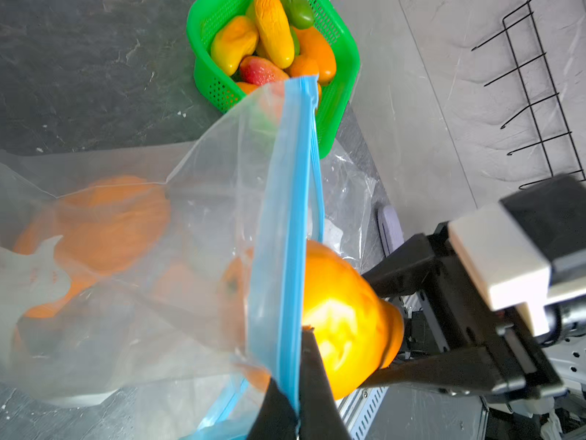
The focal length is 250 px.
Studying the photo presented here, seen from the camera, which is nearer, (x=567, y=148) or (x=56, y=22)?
(x=56, y=22)

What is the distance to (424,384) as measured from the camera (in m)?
0.141

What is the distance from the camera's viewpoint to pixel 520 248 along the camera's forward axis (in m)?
0.090

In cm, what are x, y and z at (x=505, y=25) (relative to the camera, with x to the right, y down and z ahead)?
(42.8, -36.6, 46.9)

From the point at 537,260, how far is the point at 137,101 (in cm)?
42.3

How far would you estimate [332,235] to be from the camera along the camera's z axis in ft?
1.715

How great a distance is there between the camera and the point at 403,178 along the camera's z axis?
0.733m

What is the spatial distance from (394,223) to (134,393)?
0.592 metres

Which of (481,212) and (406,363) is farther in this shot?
(406,363)

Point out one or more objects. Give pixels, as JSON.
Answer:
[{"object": "zip-top bag", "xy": [160, 237]}]

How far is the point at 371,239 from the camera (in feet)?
2.006

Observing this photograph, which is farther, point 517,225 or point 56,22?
point 56,22

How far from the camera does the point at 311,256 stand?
0.127 meters

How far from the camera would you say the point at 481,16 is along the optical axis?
1.597 ft

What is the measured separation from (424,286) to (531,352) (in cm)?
6.4

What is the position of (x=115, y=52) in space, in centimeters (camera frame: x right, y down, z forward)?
(-23.9, -21.1, 32.9)

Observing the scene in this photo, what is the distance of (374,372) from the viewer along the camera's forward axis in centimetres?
15.4

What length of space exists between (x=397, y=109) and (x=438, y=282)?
24.95 inches
